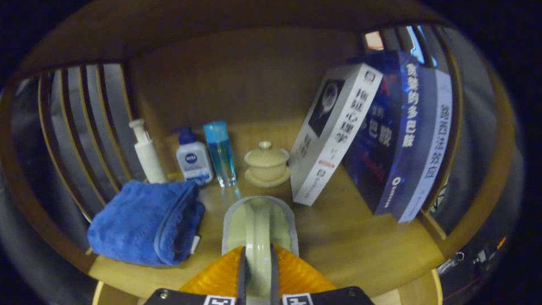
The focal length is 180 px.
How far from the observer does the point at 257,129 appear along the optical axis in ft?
1.288

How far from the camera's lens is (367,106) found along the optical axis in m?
0.204

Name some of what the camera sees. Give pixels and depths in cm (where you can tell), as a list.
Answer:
- blue towel (147, 223): 17.0 cm
- books (378, 136): 22.7 cm
- white pump bottle (146, 153): 30.4 cm
- clear blue bottle (220, 153)
- pale green holder (259, 220): 13.9 cm
- lidded cup (266, 163): 30.7 cm

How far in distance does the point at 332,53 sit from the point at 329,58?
1.5 cm

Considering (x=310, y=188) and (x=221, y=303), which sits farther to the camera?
(x=310, y=188)

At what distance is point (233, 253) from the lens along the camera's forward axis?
0.361 ft

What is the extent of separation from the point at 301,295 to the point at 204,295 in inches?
1.74

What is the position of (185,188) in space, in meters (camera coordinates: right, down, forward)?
(-0.134, 0.061, 0.260)

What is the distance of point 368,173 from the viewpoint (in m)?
0.263

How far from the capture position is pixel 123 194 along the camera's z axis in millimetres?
233

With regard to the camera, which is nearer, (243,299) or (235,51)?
(243,299)

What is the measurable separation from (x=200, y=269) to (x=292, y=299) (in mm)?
174

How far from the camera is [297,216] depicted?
260 millimetres

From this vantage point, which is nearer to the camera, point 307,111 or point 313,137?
point 313,137

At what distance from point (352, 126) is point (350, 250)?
18.0 centimetres

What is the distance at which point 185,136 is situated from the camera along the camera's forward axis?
317 mm

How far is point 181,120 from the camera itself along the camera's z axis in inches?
14.55

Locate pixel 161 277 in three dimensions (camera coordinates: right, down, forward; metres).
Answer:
(-0.136, 0.173, 0.146)
